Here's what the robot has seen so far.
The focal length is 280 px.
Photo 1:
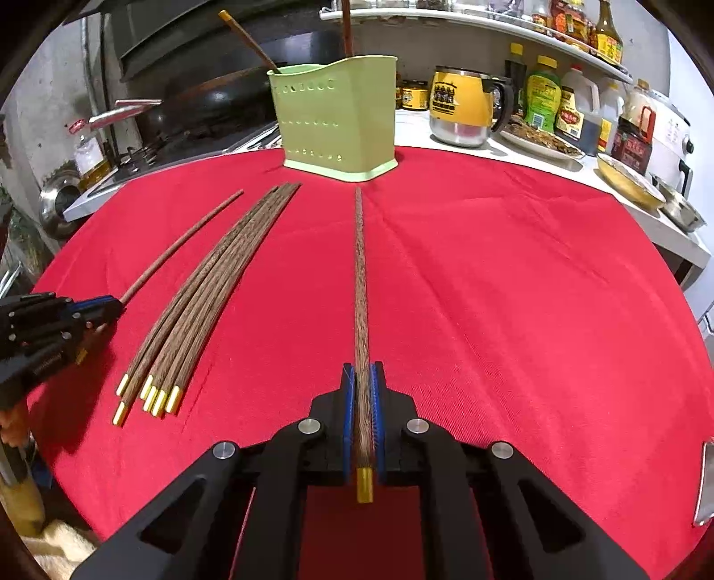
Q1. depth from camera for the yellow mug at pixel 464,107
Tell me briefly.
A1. Around 30.2 centimetres.

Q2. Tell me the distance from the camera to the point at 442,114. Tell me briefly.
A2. Around 32.9 centimetres.

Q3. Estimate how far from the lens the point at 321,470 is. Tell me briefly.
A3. 6.4 centimetres.

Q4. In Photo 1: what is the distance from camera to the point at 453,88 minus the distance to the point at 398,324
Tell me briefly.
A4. Close to 13.5 centimetres.

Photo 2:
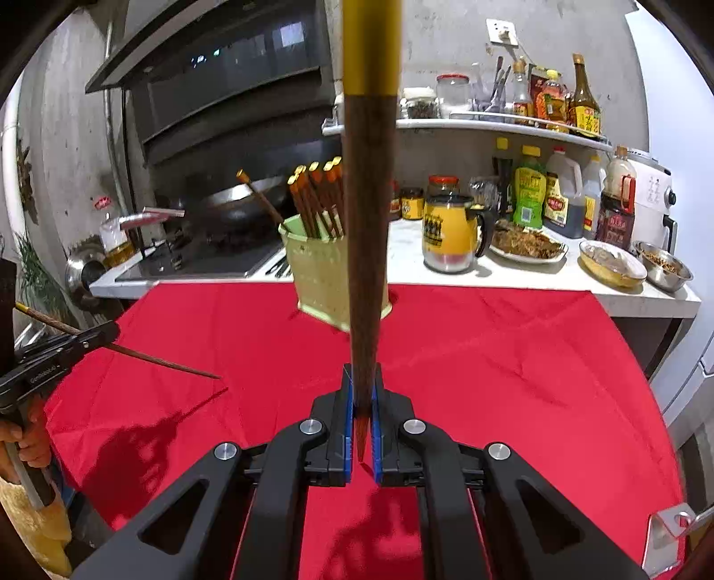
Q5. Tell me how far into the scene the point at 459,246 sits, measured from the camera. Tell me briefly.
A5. About 43.7 centimetres from the camera.

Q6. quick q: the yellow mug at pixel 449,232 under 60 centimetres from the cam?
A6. yes

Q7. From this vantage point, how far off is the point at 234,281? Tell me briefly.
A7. Somewhere near 54.3 centimetres.

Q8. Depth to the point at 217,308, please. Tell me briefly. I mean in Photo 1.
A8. 16.1 centimetres from the camera.

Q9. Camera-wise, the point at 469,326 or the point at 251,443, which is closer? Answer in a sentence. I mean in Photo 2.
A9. The point at 251,443 is closest.

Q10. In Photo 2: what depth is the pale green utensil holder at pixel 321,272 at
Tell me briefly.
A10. About 34.5 centimetres from the camera.

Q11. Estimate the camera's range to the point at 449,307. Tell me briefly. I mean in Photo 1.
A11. Maybe 15.8 centimetres.

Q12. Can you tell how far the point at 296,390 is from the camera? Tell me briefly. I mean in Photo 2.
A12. Roughly 29.1 centimetres.

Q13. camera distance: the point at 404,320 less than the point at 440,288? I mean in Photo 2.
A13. yes

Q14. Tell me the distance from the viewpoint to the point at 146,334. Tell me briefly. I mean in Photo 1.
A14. Somewhere near 15.4 centimetres.

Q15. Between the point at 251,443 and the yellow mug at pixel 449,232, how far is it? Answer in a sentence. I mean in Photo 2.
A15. I'd say 41.1 centimetres.

